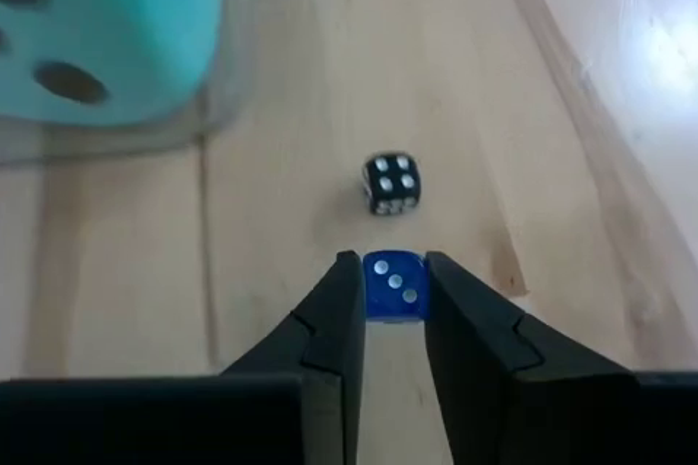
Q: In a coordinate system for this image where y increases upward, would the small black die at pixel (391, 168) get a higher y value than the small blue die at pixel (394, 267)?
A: yes
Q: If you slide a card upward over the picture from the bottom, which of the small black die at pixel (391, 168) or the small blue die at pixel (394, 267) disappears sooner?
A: the small blue die
